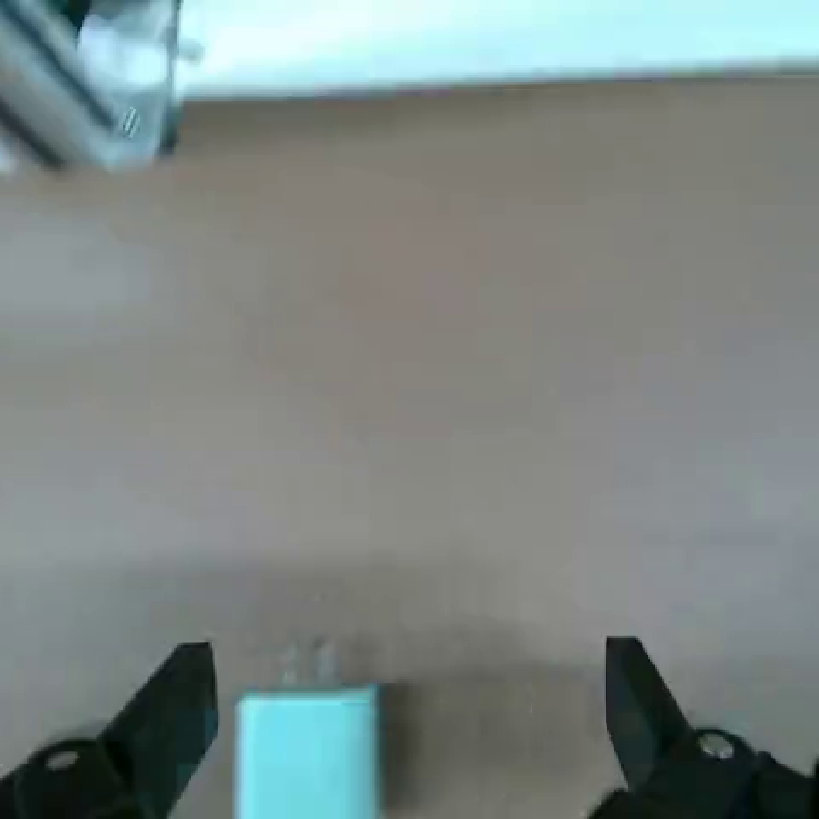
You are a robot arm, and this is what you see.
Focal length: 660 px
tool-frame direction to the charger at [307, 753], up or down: down
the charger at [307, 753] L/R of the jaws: left
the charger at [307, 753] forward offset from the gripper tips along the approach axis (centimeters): 4.1
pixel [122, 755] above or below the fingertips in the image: below
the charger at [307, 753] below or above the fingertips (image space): below
